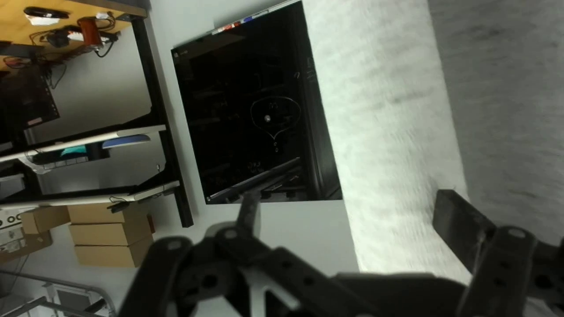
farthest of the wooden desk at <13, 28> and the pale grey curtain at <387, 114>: the wooden desk
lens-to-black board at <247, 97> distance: 1.67 m
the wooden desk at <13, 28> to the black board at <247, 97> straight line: 1.26 m
